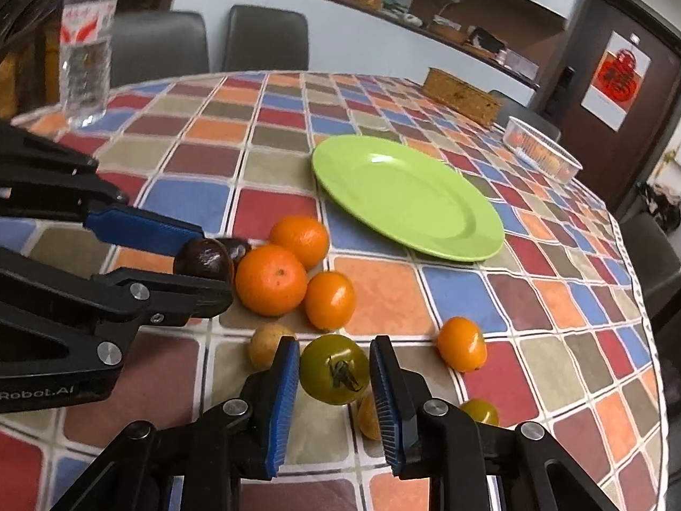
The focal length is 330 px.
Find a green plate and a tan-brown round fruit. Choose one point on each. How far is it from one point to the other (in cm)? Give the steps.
Green plate: pixel (405, 193), depth ≈ 34.3 cm
Tan-brown round fruit: pixel (263, 345), depth ≈ 15.0 cm
Offset across the image ≈ 15.5 cm
Depth offset = 34.3 − 15.0 = 19.3 cm
Total distance = √(offset across the image² + depth offset²) = √(15.5² + 19.3²) = 24.8 cm
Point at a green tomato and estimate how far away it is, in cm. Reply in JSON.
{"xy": [334, 364], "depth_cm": 11.9}
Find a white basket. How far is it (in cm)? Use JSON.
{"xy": [541, 152], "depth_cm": 68.6}
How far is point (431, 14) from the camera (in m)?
1.78
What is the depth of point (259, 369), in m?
0.15
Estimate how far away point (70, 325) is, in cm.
6.5
